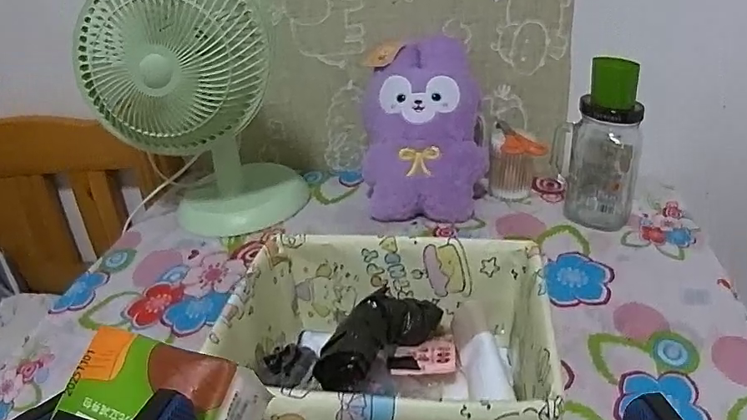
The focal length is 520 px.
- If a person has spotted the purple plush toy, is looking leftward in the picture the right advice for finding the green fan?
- yes
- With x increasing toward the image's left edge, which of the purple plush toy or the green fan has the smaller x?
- the purple plush toy
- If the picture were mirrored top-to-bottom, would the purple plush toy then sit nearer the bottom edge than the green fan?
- no
